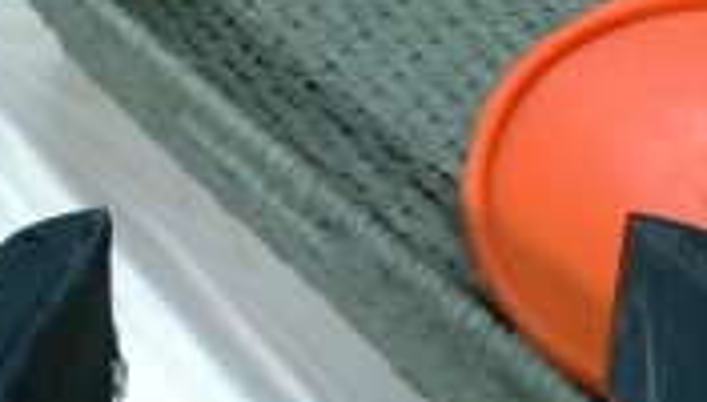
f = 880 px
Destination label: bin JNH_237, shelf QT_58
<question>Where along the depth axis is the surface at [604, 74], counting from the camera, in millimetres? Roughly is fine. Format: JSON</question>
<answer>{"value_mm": 298}</answer>
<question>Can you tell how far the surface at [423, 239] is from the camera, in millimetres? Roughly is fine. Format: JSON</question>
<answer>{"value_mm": 305}</answer>
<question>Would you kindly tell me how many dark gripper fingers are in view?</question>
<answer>There are two dark gripper fingers in view.</answer>
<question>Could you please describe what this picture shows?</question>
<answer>A round orange object with a raised rim rests on a grey-green woven material with a stitched edge, beside a pale, shiny surface, with two dark gripper fingers at the sides.</answer>
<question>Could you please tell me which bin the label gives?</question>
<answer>The label gives bin JNH_237.</answer>
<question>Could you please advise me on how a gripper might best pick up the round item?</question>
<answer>Grip it gently by its raised rim, with one finger on either side of the edge.</answer>
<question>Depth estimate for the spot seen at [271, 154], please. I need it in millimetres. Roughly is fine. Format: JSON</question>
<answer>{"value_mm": 194}</answer>
